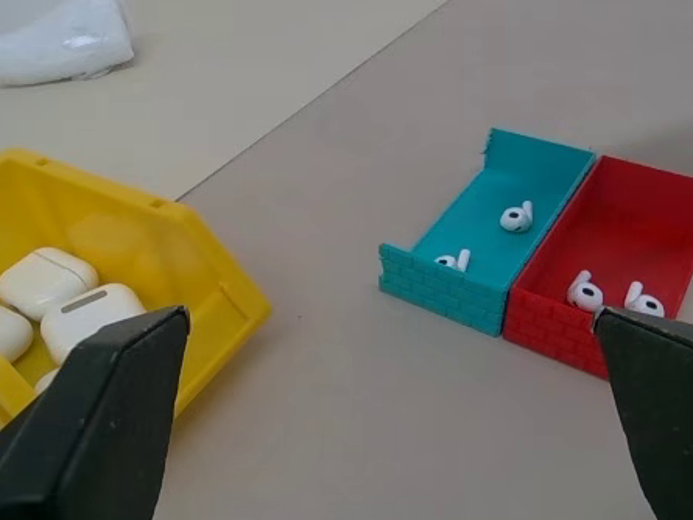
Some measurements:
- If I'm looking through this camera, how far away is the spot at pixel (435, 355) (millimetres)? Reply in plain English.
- 298 millimeters from the camera.
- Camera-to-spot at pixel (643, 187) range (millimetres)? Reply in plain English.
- Looks like 364 millimeters.
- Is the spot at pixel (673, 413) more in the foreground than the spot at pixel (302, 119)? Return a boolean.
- true
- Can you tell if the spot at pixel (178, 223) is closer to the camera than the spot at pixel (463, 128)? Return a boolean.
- true
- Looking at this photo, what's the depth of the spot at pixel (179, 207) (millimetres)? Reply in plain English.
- Roughly 281 millimeters from the viewpoint.
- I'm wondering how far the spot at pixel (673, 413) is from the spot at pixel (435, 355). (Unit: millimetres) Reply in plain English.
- Around 219 millimeters, point to point.
